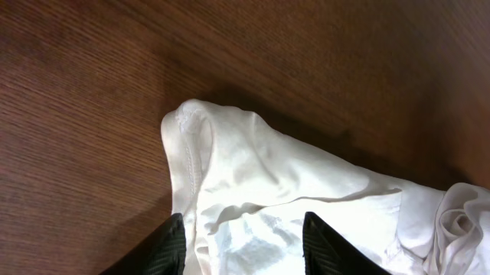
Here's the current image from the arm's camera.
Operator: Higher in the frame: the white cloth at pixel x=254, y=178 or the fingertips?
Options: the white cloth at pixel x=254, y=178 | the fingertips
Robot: the white cloth at pixel x=254, y=178
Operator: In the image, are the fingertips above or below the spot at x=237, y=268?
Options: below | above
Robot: above
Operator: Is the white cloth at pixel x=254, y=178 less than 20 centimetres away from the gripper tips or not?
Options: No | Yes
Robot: Yes
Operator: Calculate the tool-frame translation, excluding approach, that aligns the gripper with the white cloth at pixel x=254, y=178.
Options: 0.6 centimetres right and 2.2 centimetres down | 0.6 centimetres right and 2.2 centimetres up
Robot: 0.6 centimetres right and 2.2 centimetres down
